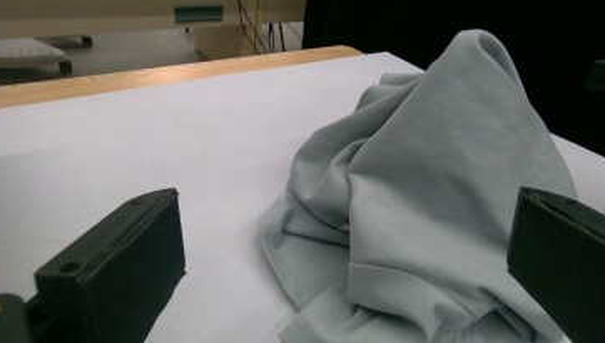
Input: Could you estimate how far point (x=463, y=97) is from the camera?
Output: 8.7 inches or so.
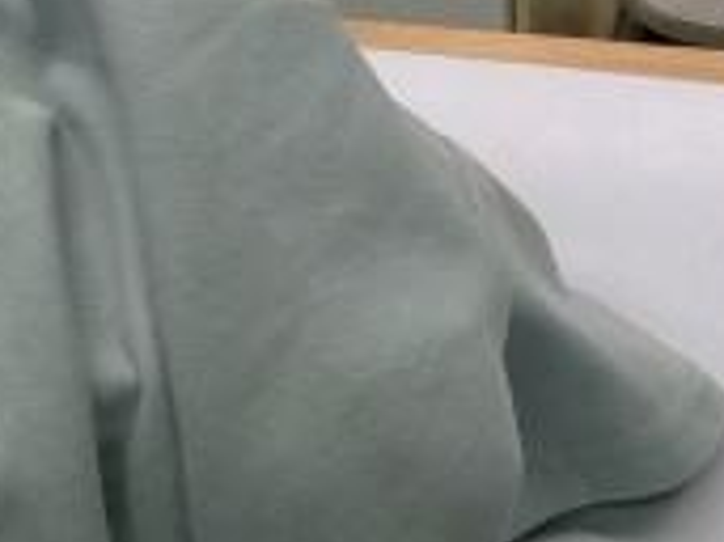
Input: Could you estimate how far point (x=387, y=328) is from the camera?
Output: 6.8 inches or so.
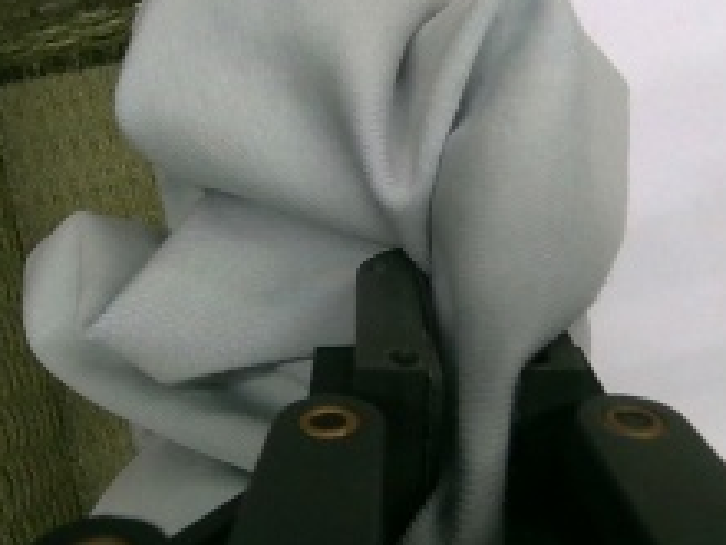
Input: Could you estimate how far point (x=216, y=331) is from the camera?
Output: 5.2 inches or so.
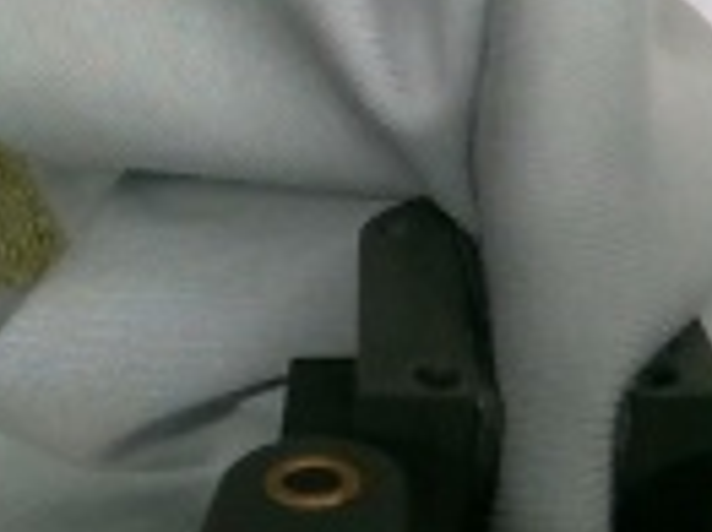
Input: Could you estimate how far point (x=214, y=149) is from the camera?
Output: 4.7 inches or so.
